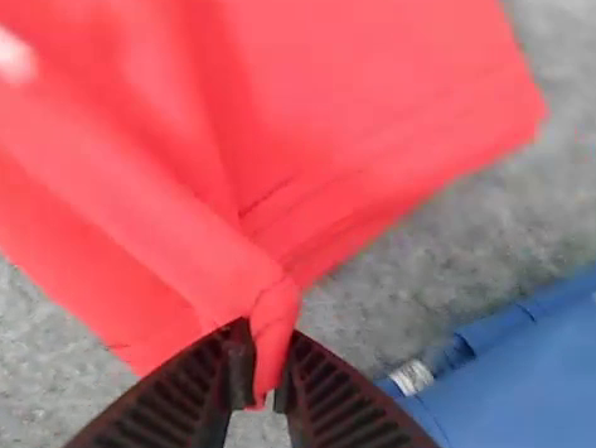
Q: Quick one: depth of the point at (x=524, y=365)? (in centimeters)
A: 16.0
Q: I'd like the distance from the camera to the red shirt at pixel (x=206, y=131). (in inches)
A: 5.9
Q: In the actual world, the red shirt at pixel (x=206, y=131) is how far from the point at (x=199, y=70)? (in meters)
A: 0.015
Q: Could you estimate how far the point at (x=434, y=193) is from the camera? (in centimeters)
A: 17.3
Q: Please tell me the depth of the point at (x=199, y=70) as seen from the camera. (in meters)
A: 0.147
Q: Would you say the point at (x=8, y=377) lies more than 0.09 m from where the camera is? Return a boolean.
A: true
